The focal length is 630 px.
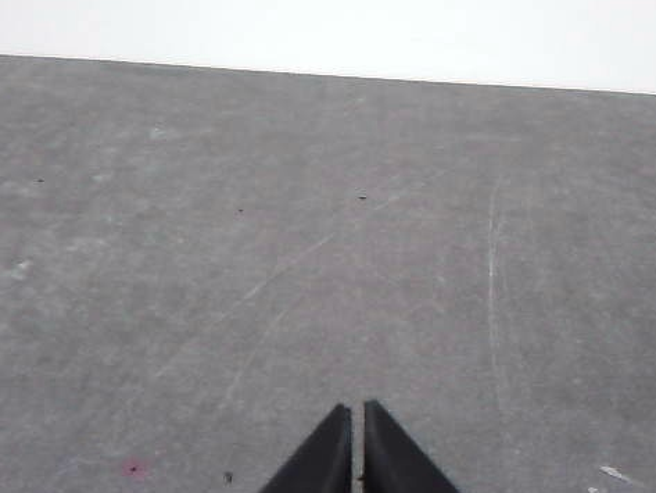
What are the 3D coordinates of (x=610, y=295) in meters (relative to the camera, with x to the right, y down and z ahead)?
(0.165, 0.028, 0.359)

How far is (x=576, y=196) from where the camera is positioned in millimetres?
466

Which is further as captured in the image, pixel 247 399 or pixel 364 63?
pixel 364 63

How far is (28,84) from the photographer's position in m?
0.616

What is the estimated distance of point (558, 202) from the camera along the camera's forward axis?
458 millimetres

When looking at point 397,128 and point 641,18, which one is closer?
point 397,128

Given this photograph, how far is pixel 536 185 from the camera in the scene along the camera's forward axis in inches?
18.88

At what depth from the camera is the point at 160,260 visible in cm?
37.0

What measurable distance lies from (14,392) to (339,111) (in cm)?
40.2

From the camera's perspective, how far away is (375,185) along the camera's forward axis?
469 mm

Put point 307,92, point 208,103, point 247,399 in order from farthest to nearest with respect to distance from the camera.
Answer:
point 307,92 → point 208,103 → point 247,399

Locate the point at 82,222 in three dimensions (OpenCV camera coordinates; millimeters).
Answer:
(-153, -14, 402)

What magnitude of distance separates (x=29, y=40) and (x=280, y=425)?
0.592m

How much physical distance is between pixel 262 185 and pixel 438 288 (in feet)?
0.546

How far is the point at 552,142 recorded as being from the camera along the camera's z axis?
1.834 feet

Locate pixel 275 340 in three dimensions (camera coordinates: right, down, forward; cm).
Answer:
(-2.6, 4.7, 31.3)

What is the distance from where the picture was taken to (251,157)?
501 mm

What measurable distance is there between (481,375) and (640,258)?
0.168 meters

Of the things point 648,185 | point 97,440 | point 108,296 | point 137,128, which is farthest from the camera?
point 137,128

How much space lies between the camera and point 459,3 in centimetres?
65.0

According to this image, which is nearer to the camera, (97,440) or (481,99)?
(97,440)

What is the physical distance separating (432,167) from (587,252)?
0.149m

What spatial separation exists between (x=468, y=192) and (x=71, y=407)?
0.308 meters
